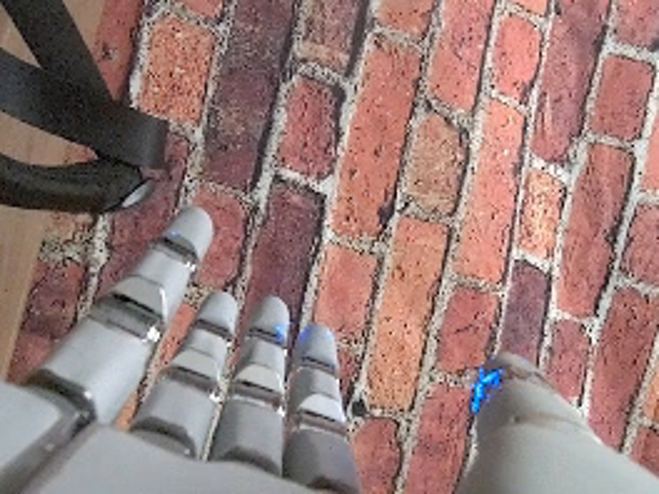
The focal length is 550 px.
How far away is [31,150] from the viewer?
1.286 ft

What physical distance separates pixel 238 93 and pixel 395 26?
0.175 meters

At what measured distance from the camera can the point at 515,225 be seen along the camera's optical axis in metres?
0.620

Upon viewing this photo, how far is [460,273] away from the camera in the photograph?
594 millimetres

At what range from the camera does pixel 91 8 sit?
506mm

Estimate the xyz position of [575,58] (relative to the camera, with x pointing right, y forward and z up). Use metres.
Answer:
(0.272, 0.669, 0.188)

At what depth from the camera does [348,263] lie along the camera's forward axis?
570 millimetres

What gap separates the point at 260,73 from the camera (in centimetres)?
57.0

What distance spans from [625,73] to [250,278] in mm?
475

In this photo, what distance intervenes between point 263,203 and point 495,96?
274 mm

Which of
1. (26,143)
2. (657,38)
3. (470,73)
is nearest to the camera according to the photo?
(26,143)

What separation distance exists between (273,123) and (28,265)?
0.849 ft

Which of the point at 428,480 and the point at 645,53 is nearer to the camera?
the point at 428,480

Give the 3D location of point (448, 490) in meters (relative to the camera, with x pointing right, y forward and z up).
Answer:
(0.126, 0.571, -0.242)

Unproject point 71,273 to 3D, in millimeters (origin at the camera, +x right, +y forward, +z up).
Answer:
(-241, 504, -24)

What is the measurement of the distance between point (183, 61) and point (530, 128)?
372 millimetres

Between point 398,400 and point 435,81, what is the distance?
0.308m

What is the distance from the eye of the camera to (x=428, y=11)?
0.615 meters

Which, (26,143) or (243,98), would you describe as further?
(243,98)

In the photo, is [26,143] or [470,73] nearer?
[26,143]

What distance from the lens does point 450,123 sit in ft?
1.991

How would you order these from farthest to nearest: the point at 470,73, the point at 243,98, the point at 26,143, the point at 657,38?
the point at 657,38
the point at 470,73
the point at 243,98
the point at 26,143

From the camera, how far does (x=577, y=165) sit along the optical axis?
655 mm
